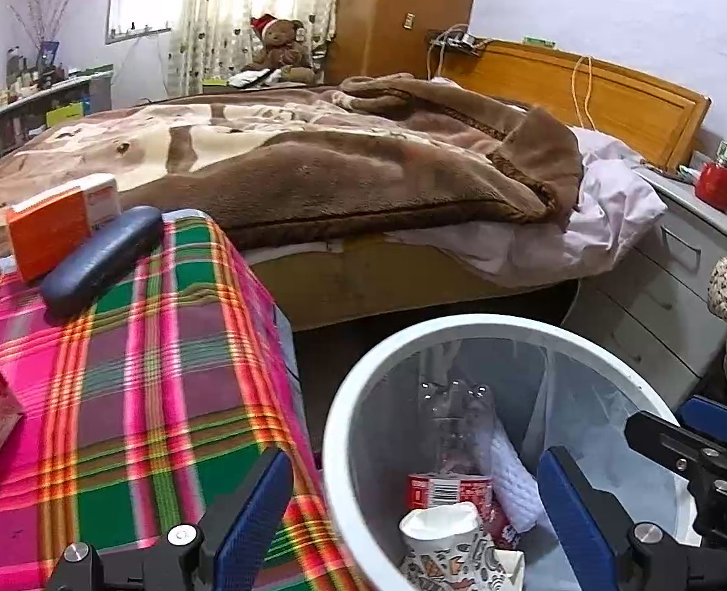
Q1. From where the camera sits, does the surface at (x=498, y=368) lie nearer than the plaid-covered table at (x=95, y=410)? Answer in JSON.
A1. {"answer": false}

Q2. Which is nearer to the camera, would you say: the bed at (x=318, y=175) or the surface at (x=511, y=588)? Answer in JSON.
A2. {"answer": "surface at (x=511, y=588)"}

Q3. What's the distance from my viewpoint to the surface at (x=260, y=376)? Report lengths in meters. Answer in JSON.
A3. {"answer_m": 0.241}

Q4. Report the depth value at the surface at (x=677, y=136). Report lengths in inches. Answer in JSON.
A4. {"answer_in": 32.0}

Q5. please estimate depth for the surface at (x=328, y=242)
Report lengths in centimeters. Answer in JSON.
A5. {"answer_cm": 64.0}

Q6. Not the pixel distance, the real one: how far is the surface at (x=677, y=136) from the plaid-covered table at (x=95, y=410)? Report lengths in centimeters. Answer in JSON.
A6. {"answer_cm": 131.1}

